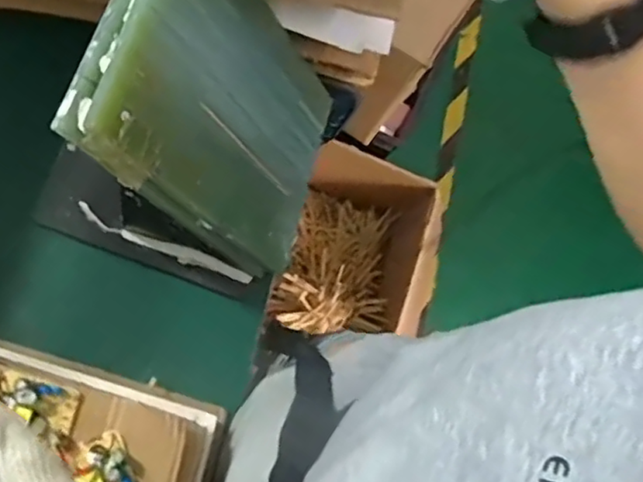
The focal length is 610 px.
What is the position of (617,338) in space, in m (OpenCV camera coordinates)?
(0.103, 0.034, 0.256)

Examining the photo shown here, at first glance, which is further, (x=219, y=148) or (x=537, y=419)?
(x=219, y=148)

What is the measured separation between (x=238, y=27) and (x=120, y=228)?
19.9 cm

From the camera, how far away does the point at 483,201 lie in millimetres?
1359

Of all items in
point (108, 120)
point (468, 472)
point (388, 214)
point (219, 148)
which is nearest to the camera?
point (468, 472)

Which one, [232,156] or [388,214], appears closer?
[232,156]

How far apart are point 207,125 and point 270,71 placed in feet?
0.328

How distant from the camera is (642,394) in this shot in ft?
0.790

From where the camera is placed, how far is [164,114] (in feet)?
1.213

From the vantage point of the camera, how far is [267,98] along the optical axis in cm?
48.4

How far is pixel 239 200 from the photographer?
0.460m

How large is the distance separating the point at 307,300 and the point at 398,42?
0.485 meters

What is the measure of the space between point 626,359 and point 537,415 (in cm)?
3.6

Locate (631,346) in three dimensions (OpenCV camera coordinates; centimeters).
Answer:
(10.6, 3.6, 25.3)

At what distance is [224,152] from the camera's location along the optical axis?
0.434 metres

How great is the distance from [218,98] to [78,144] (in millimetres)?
119

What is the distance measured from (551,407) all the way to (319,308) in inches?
35.18

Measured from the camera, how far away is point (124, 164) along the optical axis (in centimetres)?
35.3

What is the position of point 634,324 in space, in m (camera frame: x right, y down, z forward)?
(0.108, 0.029, 0.257)

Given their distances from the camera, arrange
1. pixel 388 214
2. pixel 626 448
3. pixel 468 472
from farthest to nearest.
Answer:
pixel 388 214 → pixel 468 472 → pixel 626 448

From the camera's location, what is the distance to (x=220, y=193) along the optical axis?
43.7 centimetres

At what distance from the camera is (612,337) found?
25.7 cm

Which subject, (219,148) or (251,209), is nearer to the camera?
(219,148)
